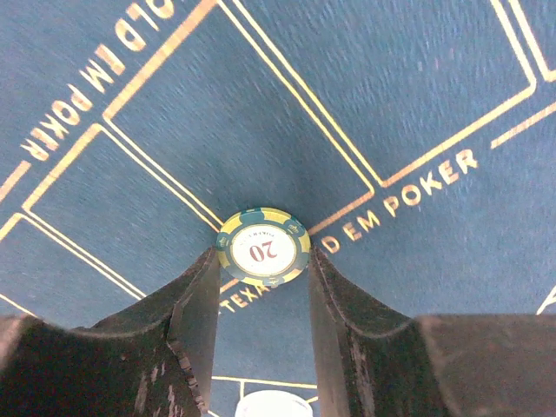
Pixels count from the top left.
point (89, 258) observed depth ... 0.162 meters
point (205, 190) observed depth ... 0.140 meters
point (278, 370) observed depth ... 0.199 meters
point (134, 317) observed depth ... 0.077 meters
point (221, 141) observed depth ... 0.128 meters
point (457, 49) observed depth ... 0.108 meters
